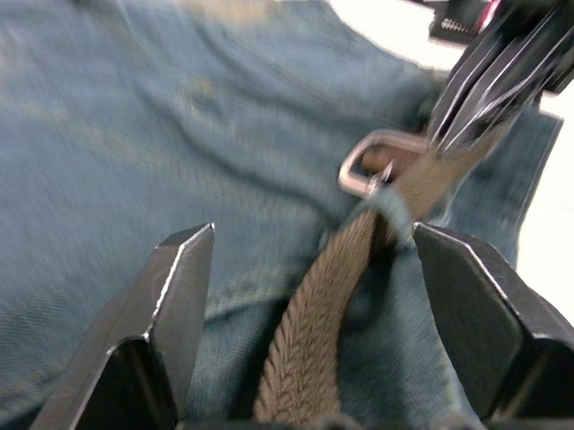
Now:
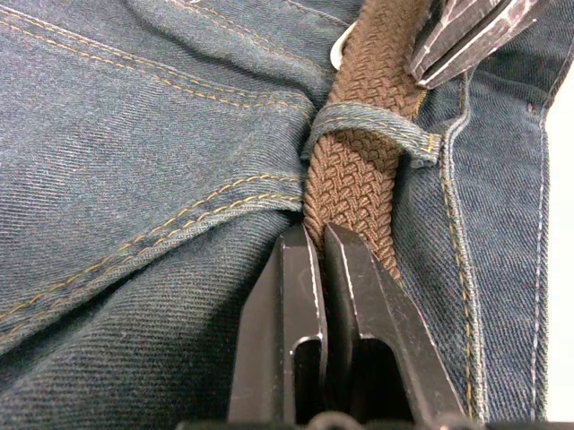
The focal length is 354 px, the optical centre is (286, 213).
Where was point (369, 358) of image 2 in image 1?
on the gripper
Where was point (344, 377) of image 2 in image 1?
on the gripper
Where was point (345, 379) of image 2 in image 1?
on the gripper
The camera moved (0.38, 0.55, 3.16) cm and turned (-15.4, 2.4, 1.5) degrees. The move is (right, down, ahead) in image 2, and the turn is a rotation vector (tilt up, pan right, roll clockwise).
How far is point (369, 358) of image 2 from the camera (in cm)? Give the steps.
Same point in image 1: it moves with the camera, so can't triangulate
Depth by eye ≈ 5.9 cm
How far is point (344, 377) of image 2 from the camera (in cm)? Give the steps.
Same point in image 1: it moves with the camera, so can't triangulate
Depth by eye ≈ 6.2 cm
